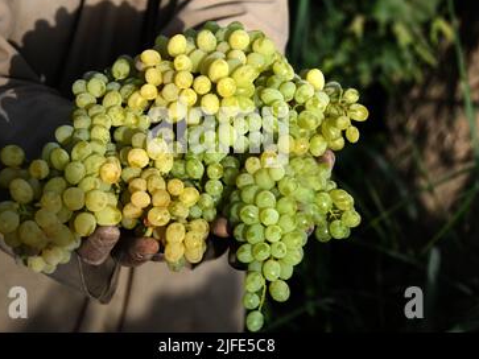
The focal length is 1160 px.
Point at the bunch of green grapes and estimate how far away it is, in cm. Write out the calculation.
Position in the image: (190, 160)
Endpoints: (0, 184), (356, 136)
Size in the image = sqrt((356 - 0)^2 + (184 - 136)^2) = 359 px
Actual size: about 28.9 cm
Distance from the camera = focal length * actual size / size in the image = 1160 * 28.9 / 359 = 93.4 cm
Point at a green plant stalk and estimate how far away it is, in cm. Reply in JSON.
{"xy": [459, 58], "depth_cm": 157.2}
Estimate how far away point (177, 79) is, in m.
0.92
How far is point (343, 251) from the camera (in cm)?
187.9
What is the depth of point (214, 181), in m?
0.93
